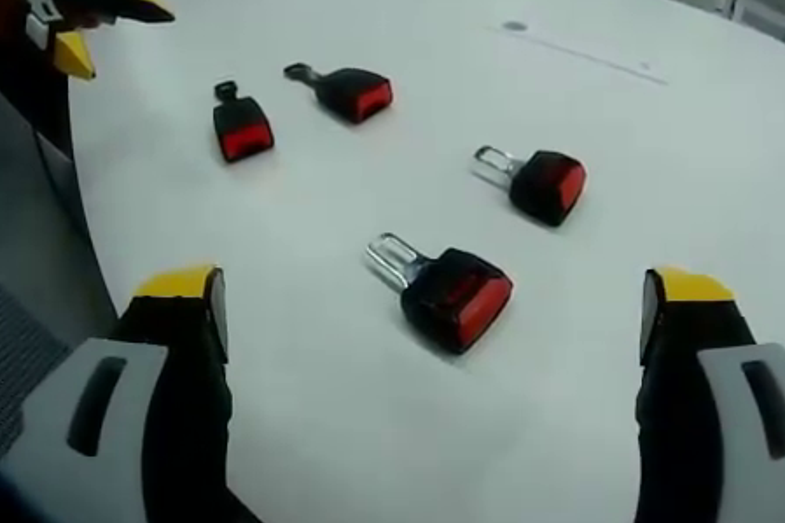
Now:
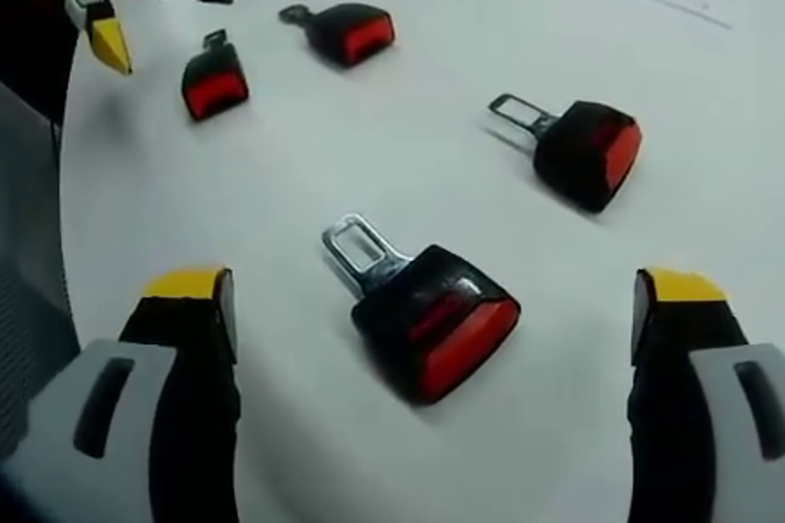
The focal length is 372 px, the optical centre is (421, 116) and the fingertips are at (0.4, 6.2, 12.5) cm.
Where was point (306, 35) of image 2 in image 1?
[315, 93]
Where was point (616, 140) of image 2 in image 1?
[566, 177]
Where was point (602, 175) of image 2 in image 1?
[559, 202]
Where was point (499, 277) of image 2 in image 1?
[493, 270]
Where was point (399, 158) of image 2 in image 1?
[410, 193]
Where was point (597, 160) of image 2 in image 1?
[554, 191]
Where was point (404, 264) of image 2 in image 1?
[431, 262]
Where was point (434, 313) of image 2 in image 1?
[460, 287]
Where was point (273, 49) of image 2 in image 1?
[288, 105]
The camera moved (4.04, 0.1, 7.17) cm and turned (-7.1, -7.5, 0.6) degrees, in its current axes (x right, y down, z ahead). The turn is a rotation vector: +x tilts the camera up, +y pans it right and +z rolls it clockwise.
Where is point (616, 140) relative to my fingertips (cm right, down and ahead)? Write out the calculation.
Match in image 1: (566, 177)
Lens distortion: too large to triangulate
Depth by eye ≈ 16.3 cm
Right of the camera ≈ 9.5 cm
Down from the camera ≈ 1.2 cm
Offset = (right, down, depth) - fingertips = (9.5, 1.2, 16.3) - (0.4, 6.2, 12.5) = (9.1, -5.0, 3.8) cm
Between the fingers? no
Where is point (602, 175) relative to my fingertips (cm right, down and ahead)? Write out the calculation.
Match in image 1: (559, 202)
Lens distortion: too large to triangulate
Depth by eye ≈ 15.6 cm
Right of the camera ≈ 8.4 cm
Down from the camera ≈ 2.8 cm
Offset = (right, down, depth) - fingertips = (8.4, 2.8, 15.6) - (0.4, 6.2, 12.5) = (8.0, -3.4, 3.1) cm
Between the fingers? no
